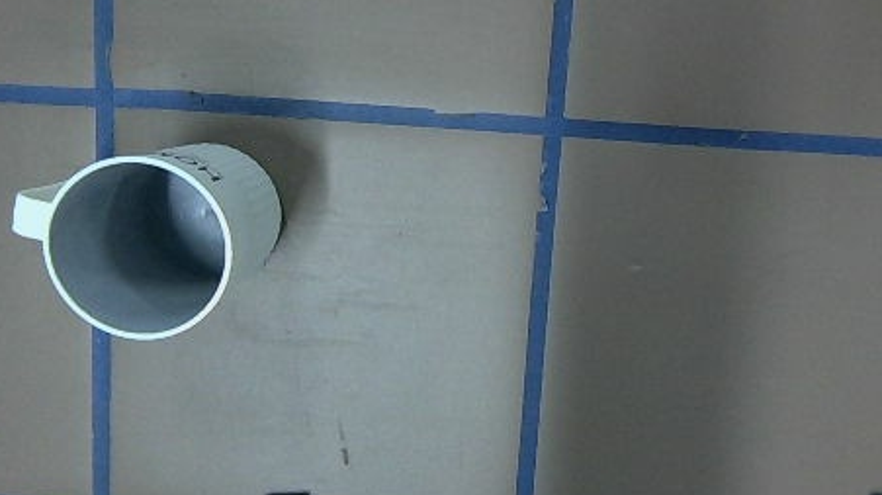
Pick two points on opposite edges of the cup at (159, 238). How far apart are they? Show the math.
Actual span ≈ 11.3 cm
Endpoints: (54, 280), (276, 192)
Span in the image = √((276 - 54)² + (280 - 192)²) = 239 px
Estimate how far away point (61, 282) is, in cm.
40.1
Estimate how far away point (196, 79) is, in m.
0.48
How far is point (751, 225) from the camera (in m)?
0.49
